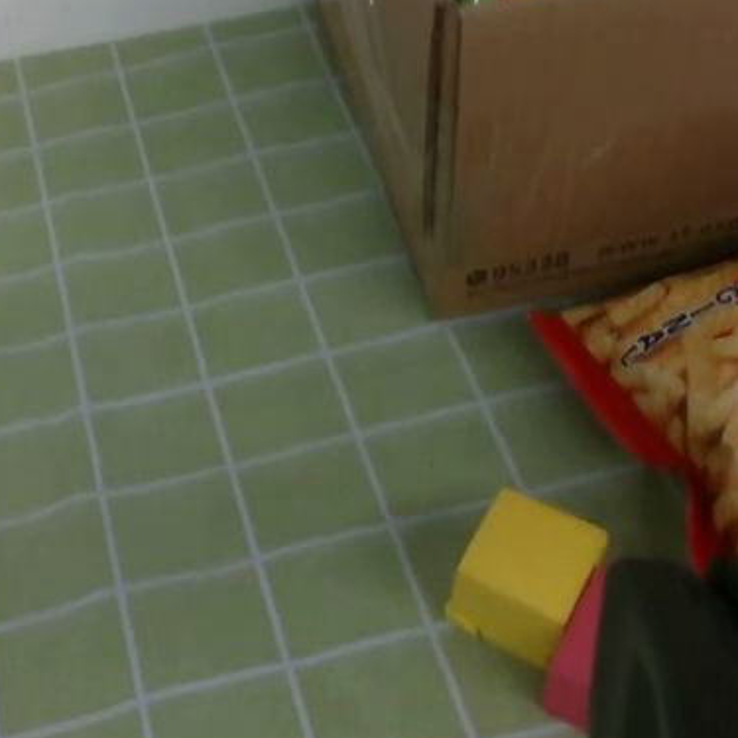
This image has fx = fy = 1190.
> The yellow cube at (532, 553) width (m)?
About 0.035 m.
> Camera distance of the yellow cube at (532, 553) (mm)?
About 363 mm.
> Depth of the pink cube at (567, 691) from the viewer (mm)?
About 347 mm.
